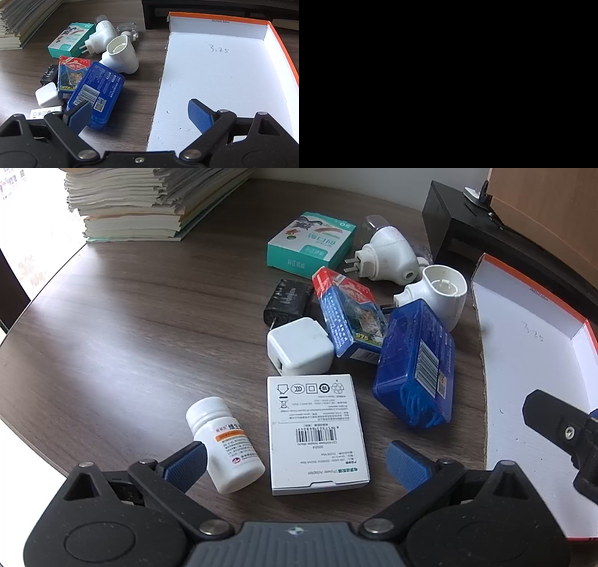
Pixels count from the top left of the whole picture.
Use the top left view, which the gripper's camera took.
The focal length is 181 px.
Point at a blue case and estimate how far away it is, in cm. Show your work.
Pixel: (95, 93)
Opposite edges: (77, 85), (114, 105)
Apparent size = √((114 − 77)² + (105 − 85)²) = 42 px
Actual size ≈ 5.8 cm
Depth = focal length × actual size / apparent size = 181 × 5.8 / 42 = 25.0 cm
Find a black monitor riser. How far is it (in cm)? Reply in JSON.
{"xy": [230, 4], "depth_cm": 33.9}
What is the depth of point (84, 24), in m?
0.41
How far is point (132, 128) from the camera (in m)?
0.24
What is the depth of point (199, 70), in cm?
30.3
